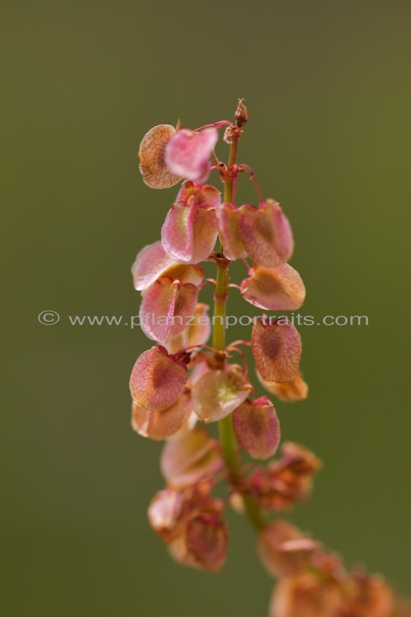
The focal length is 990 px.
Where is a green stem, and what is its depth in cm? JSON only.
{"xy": [219, 346], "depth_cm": 7.1}
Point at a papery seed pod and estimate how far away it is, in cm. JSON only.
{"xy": [266, 233], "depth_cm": 6.4}
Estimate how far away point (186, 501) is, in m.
0.078
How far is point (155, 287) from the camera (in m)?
0.070
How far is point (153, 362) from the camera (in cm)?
6.9
